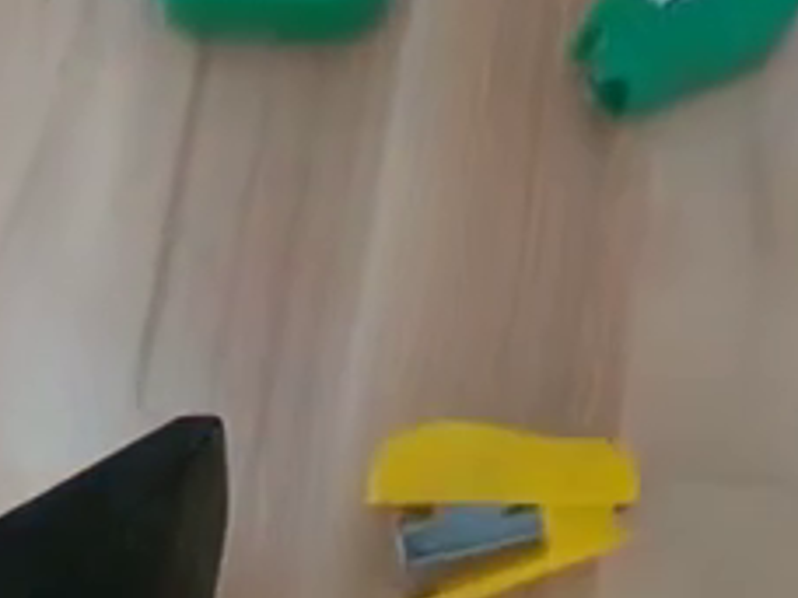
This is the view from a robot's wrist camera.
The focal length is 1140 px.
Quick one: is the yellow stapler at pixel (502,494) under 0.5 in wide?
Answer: No
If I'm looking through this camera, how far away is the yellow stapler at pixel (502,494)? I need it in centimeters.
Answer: 16
